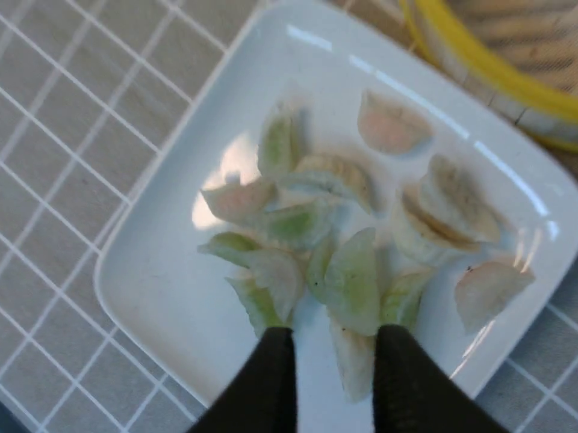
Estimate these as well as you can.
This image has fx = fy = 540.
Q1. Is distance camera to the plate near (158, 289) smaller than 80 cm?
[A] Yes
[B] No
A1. [A]

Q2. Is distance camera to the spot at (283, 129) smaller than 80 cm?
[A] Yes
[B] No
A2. [A]

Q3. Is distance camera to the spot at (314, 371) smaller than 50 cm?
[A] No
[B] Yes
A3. [B]

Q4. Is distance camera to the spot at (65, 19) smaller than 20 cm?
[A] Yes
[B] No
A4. [B]

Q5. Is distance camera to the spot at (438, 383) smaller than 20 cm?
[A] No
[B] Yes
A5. [B]

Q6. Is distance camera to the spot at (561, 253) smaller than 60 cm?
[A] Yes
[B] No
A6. [A]

